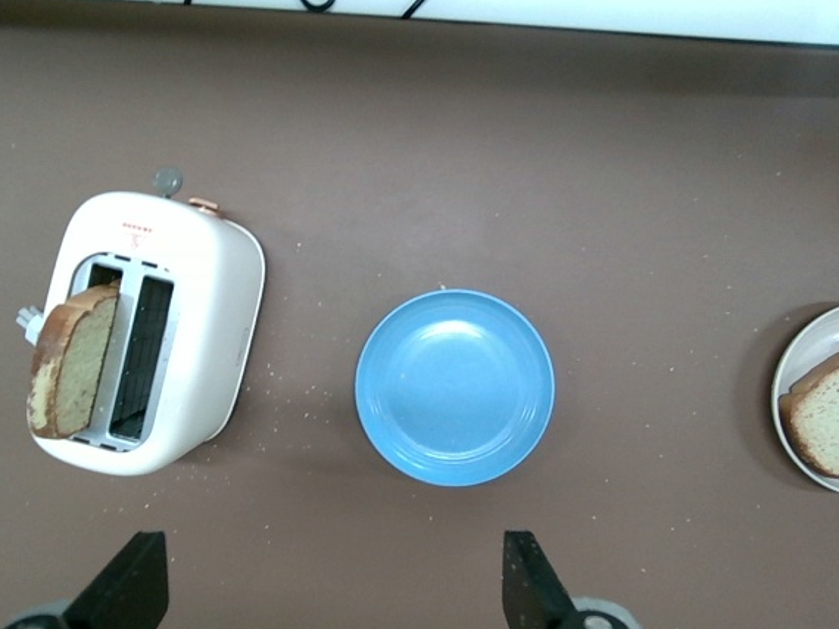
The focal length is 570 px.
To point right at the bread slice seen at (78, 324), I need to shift 18.9 cm to the left and 4.5 cm up.
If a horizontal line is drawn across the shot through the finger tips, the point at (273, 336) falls above it.
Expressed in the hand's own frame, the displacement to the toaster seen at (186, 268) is 13.2 cm to the left, 8.3 cm up and 27.7 cm forward.
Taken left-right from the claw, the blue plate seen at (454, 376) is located 9.2 cm to the right.
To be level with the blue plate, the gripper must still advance 42.1 cm.
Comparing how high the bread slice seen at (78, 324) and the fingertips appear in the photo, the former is higher.
